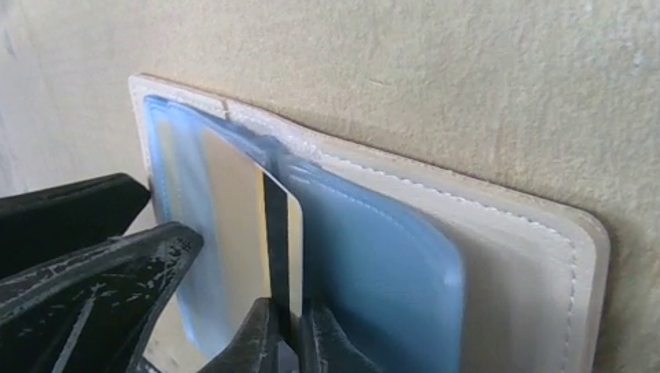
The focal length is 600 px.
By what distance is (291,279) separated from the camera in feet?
0.459

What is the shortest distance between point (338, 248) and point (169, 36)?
83 mm

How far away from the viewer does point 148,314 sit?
6.82 inches

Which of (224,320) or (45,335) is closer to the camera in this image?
(45,335)

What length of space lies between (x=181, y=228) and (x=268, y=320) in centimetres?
6.4

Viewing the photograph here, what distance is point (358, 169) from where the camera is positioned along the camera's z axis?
0.397ft

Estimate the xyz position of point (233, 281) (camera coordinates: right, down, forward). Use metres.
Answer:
(-0.029, 0.028, 0.173)

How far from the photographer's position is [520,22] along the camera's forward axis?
0.088 meters

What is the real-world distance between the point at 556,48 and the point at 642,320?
0.135 feet

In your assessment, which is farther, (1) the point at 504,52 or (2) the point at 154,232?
(2) the point at 154,232

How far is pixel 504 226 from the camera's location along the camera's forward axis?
0.326 feet

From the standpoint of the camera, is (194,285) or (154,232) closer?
(154,232)

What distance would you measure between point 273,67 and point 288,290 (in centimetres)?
5.2

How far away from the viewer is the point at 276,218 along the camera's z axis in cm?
14.1

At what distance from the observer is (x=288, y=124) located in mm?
137

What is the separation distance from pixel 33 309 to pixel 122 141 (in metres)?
0.098

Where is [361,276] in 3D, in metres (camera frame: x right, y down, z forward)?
(0.007, 0.019, 0.127)

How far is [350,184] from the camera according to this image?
4.90 inches

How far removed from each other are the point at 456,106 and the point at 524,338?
0.136 ft

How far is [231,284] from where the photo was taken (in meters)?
0.177

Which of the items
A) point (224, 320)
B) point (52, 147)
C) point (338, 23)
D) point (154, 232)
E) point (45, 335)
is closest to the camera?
point (338, 23)

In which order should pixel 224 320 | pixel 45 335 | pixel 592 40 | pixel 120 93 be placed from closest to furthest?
pixel 592 40 < pixel 45 335 < pixel 224 320 < pixel 120 93

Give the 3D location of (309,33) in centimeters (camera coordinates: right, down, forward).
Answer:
(-0.4, -3.1, 12.4)
